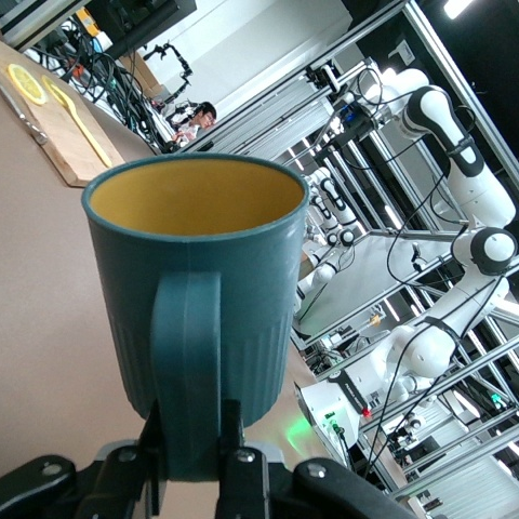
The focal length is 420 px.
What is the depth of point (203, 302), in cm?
11.4
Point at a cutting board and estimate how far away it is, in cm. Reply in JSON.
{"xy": [68, 148], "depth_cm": 57.8}
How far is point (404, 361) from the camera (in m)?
1.04
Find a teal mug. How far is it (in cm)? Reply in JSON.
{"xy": [195, 265], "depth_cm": 12.0}
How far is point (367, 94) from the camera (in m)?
1.11
